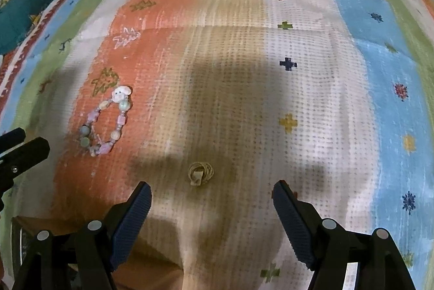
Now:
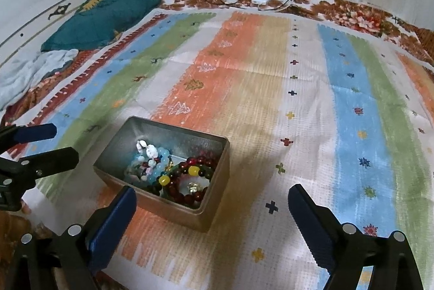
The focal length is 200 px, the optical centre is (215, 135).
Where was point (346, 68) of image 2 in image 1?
[365, 3]
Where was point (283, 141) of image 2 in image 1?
hidden
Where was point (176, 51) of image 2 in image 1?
[89, 20]
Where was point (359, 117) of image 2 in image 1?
[403, 107]
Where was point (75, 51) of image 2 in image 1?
[0, 57]
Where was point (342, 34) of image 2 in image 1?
out of view
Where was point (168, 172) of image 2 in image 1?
hidden
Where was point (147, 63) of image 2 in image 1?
[55, 54]
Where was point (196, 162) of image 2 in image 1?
hidden
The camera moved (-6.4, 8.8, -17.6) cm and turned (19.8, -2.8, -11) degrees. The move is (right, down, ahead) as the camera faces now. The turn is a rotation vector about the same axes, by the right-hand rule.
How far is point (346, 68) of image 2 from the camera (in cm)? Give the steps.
Match in image 1: (365, 3)
Lens distortion: too large to triangulate
Estimated depth ≈ 39.8 cm
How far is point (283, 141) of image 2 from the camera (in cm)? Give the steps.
Match in image 1: hidden, so can't triangulate
Estimated depth ≈ 28.7 cm
